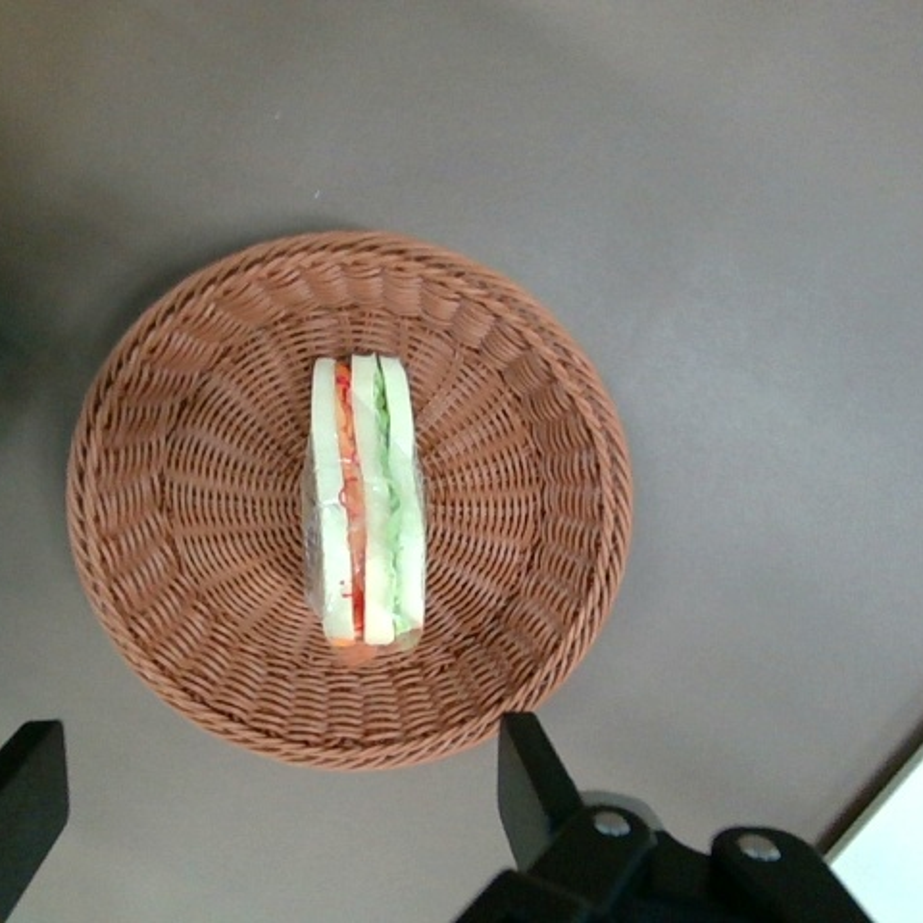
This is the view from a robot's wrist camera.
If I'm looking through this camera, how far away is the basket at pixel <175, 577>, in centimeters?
Approximately 43.6 cm.
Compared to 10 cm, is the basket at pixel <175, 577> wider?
Yes.
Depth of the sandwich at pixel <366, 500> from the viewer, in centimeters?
Approximately 34.5 cm.
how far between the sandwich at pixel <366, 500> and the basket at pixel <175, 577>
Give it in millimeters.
Approximately 154 mm.
